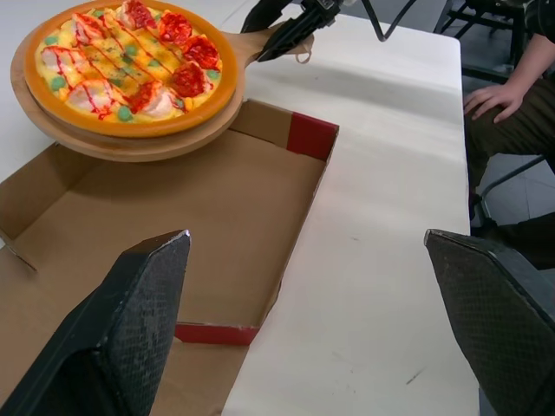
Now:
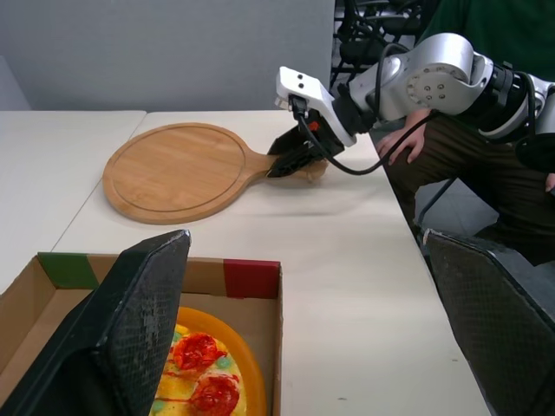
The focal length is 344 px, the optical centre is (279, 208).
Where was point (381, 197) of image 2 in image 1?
[449, 118]
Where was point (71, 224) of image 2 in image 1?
hidden
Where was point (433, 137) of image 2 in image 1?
[532, 102]
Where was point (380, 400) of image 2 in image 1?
[385, 252]
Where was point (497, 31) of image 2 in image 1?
out of view
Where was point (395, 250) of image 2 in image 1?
[444, 161]
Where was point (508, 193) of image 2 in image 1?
out of view
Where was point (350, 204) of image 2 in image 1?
[417, 116]
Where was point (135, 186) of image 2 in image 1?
hidden
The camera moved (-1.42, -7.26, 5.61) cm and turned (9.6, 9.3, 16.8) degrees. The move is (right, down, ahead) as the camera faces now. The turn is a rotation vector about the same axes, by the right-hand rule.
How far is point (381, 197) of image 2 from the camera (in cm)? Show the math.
In image 1: (449, 118)
Lens distortion: small
Without the rotation = (449, 118) rotated by (-9.6, -9.3, -16.8) degrees = (358, 147)
Parallax in y = 147 - 197 = -50 px
Pixels from centre = 147 - 208 = -61 px
Depth = (focal length · move down - pixels from centre · move ahead) / parallax = (344 · (-7.26) - (-61) · 5.61) / (-50) = (-2497.44 - (-342.21)) / (-50) = -2155.23 / (-50) = 43.1 cm
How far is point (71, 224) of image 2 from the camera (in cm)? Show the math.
In image 1: hidden, so can't triangulate
Depth by eye ≈ 38.8 cm
